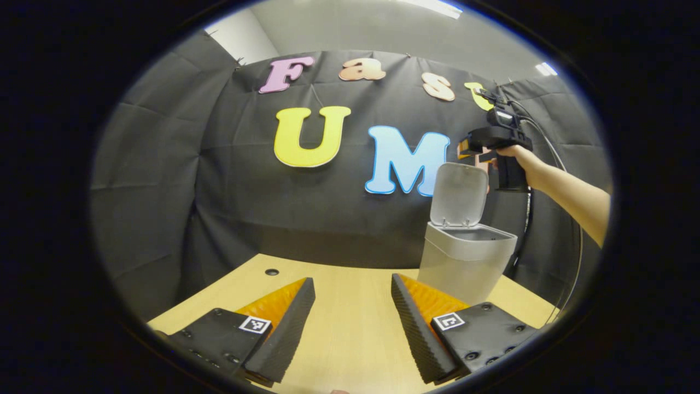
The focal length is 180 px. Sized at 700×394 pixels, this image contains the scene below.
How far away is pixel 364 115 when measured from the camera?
75.3cm

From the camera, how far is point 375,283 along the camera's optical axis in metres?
0.641

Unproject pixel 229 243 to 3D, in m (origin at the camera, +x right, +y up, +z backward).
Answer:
(-0.681, -0.264, -0.810)

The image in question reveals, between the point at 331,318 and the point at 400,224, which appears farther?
the point at 400,224

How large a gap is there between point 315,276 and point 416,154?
77.8 cm

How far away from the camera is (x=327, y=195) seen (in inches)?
30.65

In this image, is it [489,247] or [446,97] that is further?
[446,97]

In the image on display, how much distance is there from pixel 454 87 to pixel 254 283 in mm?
1608

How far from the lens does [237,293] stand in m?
0.439

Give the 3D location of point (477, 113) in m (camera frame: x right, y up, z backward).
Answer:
(0.824, 0.651, -0.746)

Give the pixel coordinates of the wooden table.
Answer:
[350,328]

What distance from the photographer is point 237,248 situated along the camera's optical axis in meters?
0.812

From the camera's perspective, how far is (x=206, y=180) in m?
0.775

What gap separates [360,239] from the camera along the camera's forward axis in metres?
0.796

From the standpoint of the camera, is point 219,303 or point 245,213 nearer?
point 219,303

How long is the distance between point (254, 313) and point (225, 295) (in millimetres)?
564

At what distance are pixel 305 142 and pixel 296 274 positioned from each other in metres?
0.680

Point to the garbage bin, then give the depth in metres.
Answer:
(465, 262), 0.303 metres

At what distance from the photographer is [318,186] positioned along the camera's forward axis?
776mm
